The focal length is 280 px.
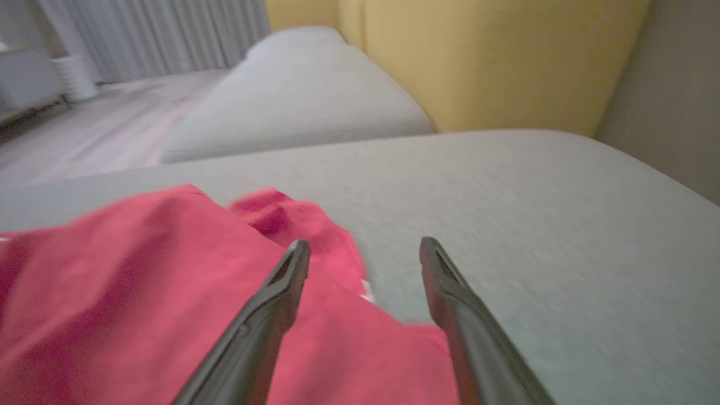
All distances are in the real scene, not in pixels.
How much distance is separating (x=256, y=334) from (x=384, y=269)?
127 mm

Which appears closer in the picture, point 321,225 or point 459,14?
point 321,225

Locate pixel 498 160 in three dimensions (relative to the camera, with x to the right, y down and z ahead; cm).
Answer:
(15.5, -7.4, 31.1)

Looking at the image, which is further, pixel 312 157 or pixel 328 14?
pixel 328 14

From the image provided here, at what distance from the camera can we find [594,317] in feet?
0.522

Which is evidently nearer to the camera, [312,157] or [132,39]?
[312,157]

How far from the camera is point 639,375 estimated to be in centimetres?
13.3

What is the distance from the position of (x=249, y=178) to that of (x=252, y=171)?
1.6 cm

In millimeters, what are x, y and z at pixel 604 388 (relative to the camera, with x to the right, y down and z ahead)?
(119, 80, 130)

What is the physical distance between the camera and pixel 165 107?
198.7 centimetres

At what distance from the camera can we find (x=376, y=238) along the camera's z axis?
0.702ft

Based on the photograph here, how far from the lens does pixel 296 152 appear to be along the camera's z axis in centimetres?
35.4

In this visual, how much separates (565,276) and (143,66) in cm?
421.7

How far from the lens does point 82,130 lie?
5.774 ft

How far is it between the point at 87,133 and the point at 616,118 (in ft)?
8.381

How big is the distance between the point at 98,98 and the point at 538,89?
3495 millimetres

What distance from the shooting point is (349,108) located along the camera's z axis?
565mm

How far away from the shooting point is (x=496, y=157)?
319mm

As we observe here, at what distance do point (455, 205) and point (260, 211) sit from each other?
0.160 meters

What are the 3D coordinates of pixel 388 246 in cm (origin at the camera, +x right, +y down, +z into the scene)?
(2.1, 1.5, 20.7)

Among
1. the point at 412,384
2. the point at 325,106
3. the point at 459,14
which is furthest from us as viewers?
the point at 325,106

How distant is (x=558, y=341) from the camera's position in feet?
0.490

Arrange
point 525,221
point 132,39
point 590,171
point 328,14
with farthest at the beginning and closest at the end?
point 132,39, point 328,14, point 590,171, point 525,221
